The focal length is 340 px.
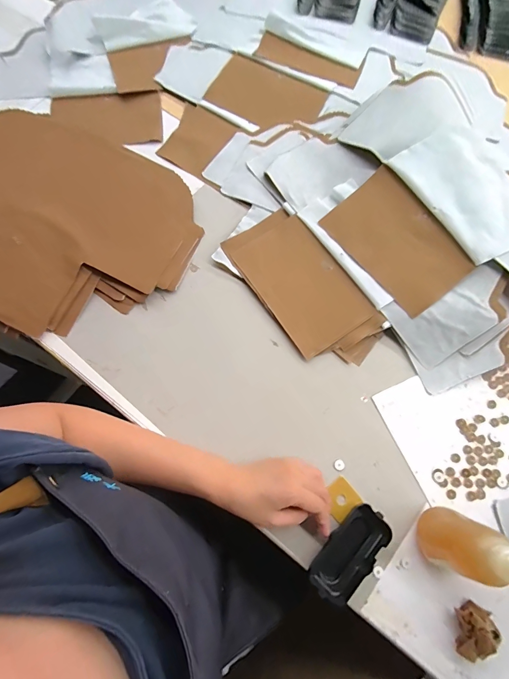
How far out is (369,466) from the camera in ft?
1.50

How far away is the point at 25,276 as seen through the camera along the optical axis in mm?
460

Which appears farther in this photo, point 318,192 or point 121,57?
point 121,57

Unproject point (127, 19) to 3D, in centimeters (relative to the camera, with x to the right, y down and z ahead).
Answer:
(-24.5, -60.6, 63.6)

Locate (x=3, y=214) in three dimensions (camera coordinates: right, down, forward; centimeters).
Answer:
(-36.8, -18.1, 47.3)

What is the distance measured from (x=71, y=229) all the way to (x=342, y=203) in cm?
41.9

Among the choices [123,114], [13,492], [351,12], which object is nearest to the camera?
[13,492]

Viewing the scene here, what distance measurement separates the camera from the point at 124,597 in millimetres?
231

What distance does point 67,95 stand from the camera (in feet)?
1.98

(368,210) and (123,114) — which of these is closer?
(368,210)

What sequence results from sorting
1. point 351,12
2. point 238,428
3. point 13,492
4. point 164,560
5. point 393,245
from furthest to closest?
point 351,12 → point 393,245 → point 238,428 → point 164,560 → point 13,492

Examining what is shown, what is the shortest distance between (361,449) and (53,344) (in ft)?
1.49

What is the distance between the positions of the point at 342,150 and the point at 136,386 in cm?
49.5

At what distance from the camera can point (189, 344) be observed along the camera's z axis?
493mm

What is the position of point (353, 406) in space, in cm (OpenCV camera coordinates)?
(13.5, 9.4, 47.8)

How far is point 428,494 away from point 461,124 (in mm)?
517

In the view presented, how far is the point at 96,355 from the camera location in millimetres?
464

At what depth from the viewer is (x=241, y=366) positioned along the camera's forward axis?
0.49 metres

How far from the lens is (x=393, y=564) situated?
419 mm

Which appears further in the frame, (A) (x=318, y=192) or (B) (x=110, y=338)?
(A) (x=318, y=192)

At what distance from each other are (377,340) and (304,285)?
5.28 inches

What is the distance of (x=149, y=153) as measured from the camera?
582 millimetres

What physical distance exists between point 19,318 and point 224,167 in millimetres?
407
